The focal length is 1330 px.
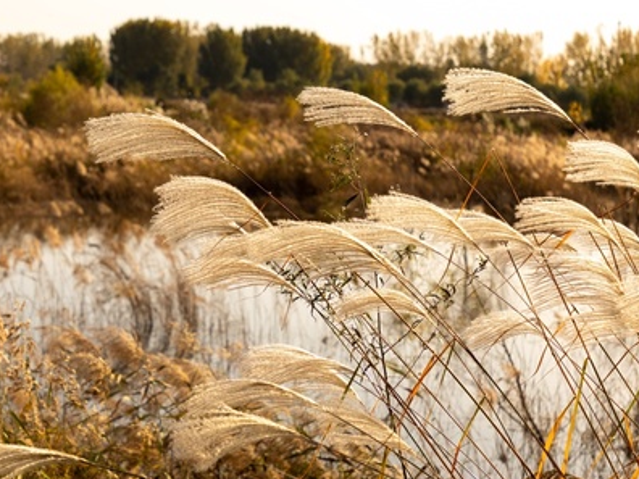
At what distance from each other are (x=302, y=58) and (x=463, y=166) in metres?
44.9

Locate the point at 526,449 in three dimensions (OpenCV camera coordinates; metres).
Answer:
(0.88, 0.89, 5.73)

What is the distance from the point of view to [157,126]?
254cm

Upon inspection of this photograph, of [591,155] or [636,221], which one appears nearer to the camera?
[591,155]

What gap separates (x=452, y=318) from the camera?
738 cm

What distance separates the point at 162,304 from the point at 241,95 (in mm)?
39337

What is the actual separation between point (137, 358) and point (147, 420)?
0.37 m

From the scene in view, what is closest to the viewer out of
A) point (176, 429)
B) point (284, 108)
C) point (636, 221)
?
point (176, 429)

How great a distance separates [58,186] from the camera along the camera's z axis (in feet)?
51.8

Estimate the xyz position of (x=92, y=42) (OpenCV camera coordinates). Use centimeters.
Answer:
(-617, -536, 3602)

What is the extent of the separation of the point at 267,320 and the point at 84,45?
1172 inches

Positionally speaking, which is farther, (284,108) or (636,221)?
(284,108)

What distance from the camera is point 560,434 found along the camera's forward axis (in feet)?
20.6

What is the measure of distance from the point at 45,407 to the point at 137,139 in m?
2.14

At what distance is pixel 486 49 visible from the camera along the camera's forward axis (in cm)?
5493

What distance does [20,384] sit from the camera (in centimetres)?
427

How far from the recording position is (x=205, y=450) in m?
2.17

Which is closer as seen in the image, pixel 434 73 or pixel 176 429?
pixel 176 429

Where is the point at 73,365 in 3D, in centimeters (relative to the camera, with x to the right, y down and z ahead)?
(-94, 48, 506)

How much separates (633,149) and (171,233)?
16561mm

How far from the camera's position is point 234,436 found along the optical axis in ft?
7.04

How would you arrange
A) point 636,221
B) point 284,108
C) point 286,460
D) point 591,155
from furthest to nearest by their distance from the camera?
point 284,108 → point 636,221 → point 286,460 → point 591,155

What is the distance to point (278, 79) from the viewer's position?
59.2 meters
